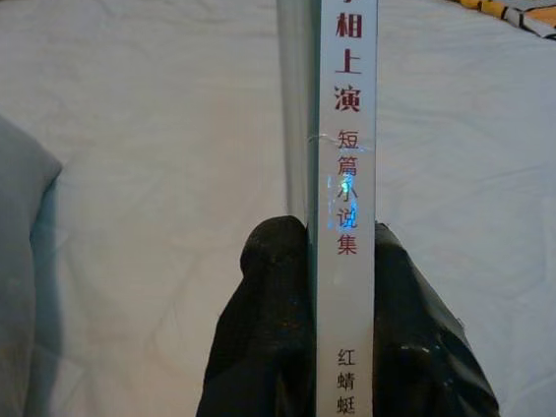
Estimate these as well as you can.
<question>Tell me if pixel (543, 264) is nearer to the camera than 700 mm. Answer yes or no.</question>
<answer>yes</answer>
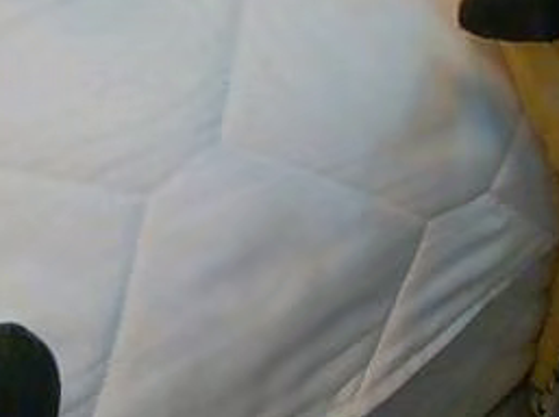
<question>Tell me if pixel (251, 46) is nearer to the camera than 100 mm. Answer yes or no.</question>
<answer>no</answer>
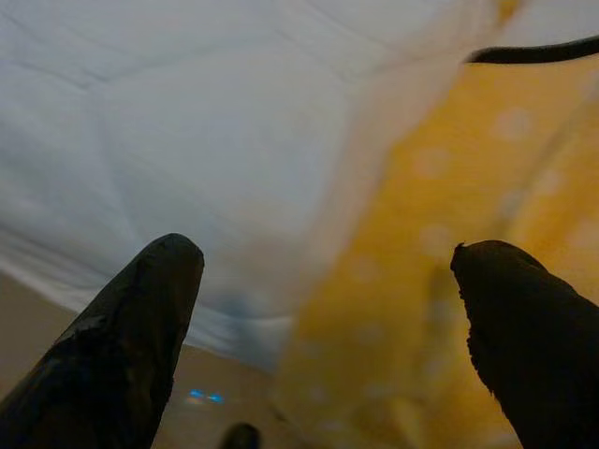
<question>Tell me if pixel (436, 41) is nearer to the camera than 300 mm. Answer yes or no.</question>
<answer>yes</answer>
